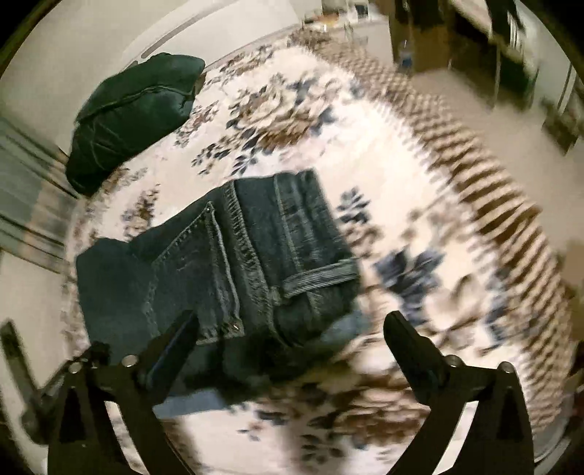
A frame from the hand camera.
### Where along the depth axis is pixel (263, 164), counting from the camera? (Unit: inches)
Its depth is about 17.0 inches.

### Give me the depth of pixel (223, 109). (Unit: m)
0.570 metres, roughly.

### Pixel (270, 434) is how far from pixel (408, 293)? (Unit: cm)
It comes to 31.2 centimetres.

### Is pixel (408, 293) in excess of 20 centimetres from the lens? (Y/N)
Y

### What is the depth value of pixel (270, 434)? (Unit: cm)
27.8 centimetres, roughly.

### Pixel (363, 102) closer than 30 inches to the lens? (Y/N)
Y

